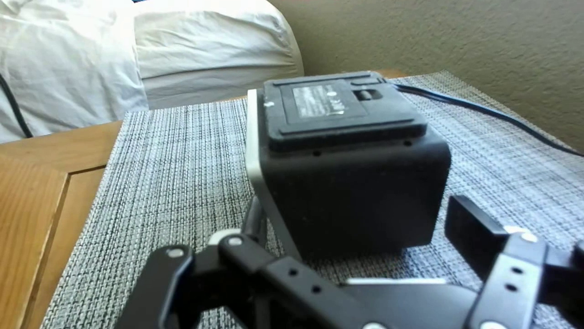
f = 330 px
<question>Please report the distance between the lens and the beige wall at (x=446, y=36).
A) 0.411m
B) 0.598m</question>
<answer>A</answer>
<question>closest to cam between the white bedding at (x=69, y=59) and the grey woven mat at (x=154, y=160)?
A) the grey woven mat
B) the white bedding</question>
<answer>A</answer>
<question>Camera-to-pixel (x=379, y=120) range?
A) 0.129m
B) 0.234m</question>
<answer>A</answer>
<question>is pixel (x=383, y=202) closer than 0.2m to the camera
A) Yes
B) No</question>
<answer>A</answer>
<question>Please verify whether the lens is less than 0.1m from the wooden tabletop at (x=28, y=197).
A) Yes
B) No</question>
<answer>B</answer>
